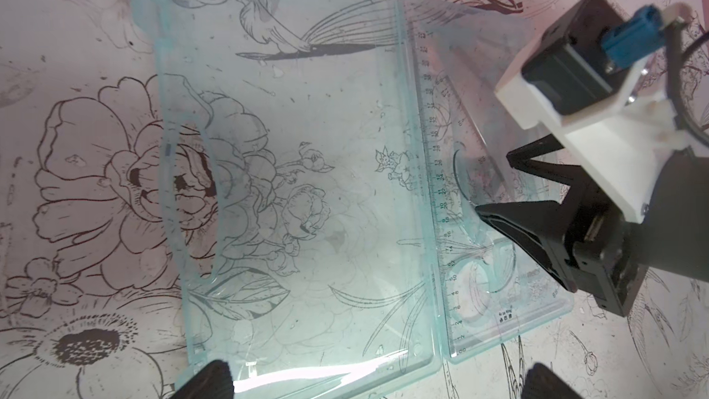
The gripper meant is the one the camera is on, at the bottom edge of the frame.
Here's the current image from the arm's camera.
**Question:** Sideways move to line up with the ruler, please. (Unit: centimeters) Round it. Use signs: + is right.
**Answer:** 10

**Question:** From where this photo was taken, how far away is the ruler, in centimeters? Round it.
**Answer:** 26

